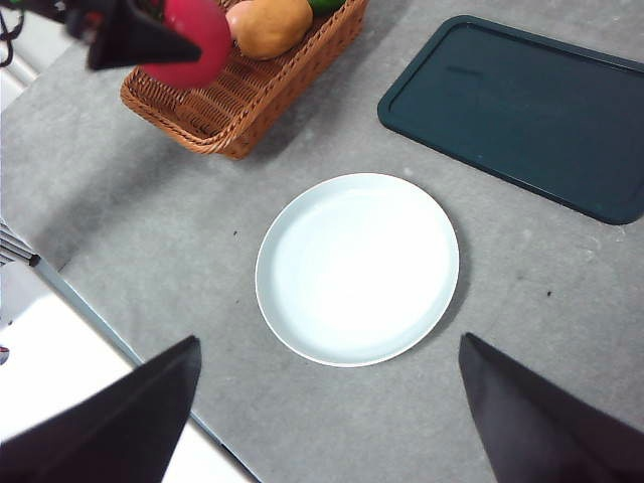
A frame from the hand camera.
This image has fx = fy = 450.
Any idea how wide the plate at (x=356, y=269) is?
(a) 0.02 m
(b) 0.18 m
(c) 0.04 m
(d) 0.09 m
(b) 0.18 m
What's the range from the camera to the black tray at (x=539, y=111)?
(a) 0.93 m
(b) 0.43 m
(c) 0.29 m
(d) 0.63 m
(b) 0.43 m
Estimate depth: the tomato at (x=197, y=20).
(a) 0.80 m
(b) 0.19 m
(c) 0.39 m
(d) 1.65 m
(c) 0.39 m
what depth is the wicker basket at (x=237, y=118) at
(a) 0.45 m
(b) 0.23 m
(a) 0.45 m
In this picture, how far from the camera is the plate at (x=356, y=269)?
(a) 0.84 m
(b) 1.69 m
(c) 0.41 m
(c) 0.41 m
